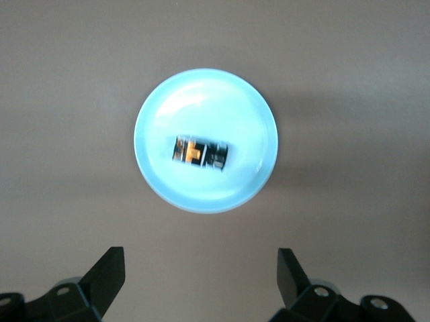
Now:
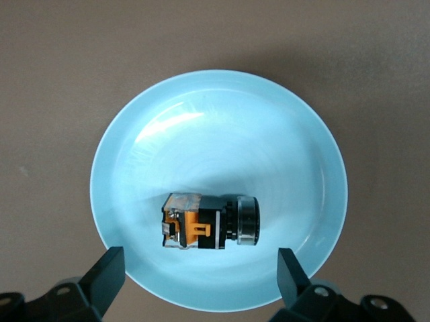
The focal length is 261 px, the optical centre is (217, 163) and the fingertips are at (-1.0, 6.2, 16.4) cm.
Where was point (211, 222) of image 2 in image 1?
[201, 150]
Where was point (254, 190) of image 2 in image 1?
[228, 140]
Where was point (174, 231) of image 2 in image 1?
[180, 151]
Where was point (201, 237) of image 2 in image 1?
[193, 159]
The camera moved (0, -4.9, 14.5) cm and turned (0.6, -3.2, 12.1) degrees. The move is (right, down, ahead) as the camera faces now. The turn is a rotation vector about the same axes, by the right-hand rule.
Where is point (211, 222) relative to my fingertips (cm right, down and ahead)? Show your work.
Match in image 1: (201, 150)
Lens distortion: small
Corrected for the turn = (201, 150) rotated by (-0.6, 3.2, -12.1) degrees = (213, 155)
Parallax in y = 155 - 222 = -67 px
Pixels from centre = 155 - 163 = -8 px
Depth = (focal length · move down - pixels from centre · move ahead) / parallax = (261 · (-4.9) - (-8) · 14.5) / (-67) = (-1278.9 - (-116)) / (-67) = -1162.9 / (-67) = 17.4 cm
Right of the camera = (x - centre x) · depth / focal length = (211 - 217) · 17.4 / 261 = -0.4 cm
Down from the camera = (y - centre y) · depth / focal length = (222 - 163) · 17.4 / 261 = 3.9 cm
Offset = (right, down, depth) - fingertips = (-0.4, 3.9, 17.4) - (-1.0, 6.2, 16.4) = (0.6, -2.3, 1.0) cm
Between the fingers? no
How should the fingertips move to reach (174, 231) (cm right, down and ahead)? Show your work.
Match in image 1: (180, 151)
Lens distortion: small
Corrected for the turn = (180, 151) rotated by (-0.6, 3.2, -12.1) degrees = (193, 160)
Parallax in y = 160 - 231 = -71 px
Pixels from centre = 160 - 163 = -3 px
Depth = (focal length · move down - pixels from centre · move ahead) / parallax = (261 · (-4.9) - (-3) · 14.5) / (-71) = (-1278.9 - (-43.5)) / (-71) = -1235.4 / (-71) = 17.4 cm
Right of the camera = (x - centre x) · depth / focal length = (174 - 217) · 17.4 / 261 = -2.9 cm
Down from the camera = (y - centre y) · depth / focal length = (231 - 163) · 17.4 / 261 = 4.5 cm
Offset = (right, down, depth) - fingertips = (-2.9, 4.5, 17.4) - (-1.0, 6.2, 16.4) = (-1.9, -1.7, 1.0) cm
Between the fingers? maybe
